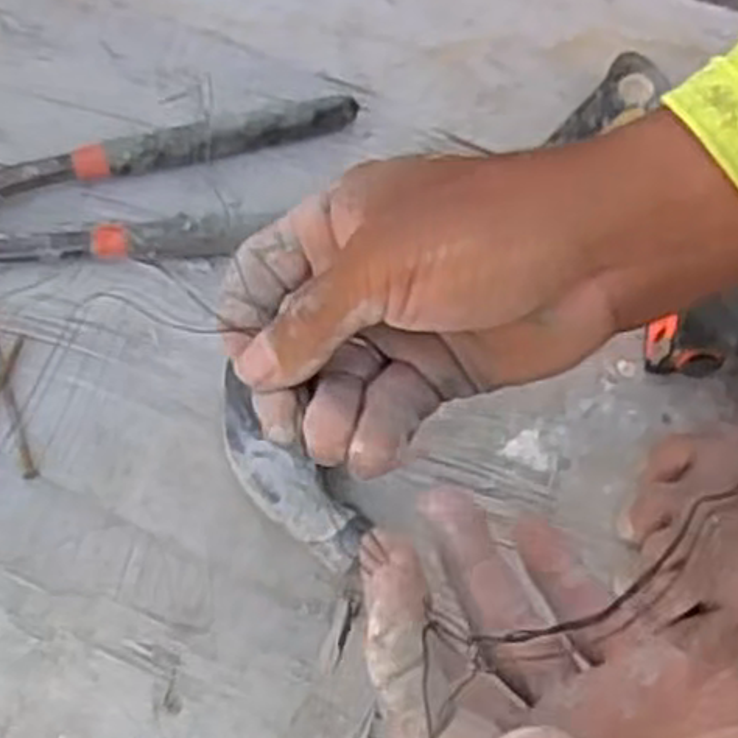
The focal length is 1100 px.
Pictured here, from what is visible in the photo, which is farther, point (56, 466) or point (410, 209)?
point (56, 466)

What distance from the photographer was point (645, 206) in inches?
11.86

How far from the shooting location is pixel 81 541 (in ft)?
1.43

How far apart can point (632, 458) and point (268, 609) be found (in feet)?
0.56

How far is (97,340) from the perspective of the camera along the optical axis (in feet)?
1.54

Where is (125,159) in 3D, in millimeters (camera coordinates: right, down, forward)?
(-108, -93, 483)

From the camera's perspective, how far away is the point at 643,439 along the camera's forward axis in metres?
0.48

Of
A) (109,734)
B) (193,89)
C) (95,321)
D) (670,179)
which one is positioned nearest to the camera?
(670,179)

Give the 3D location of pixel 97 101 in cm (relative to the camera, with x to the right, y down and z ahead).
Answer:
(-12.8, -12.6, 51.2)

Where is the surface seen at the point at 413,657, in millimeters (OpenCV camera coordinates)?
(11, 71, 270)

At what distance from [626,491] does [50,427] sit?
0.24 m

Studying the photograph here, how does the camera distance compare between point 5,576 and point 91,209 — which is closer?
point 5,576

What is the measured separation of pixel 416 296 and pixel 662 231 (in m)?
0.07

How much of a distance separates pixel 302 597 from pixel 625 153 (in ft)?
0.73

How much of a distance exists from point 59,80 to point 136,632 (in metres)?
0.26

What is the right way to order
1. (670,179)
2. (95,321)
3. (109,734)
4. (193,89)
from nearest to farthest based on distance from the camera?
1. (670,179)
2. (109,734)
3. (95,321)
4. (193,89)

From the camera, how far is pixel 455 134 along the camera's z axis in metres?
0.53

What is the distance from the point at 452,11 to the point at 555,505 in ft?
0.83

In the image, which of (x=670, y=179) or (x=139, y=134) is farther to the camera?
(x=139, y=134)

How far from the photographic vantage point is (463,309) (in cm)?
30.3

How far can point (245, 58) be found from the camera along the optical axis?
1.732ft

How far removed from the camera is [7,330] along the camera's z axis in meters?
0.47

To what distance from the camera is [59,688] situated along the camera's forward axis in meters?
0.42
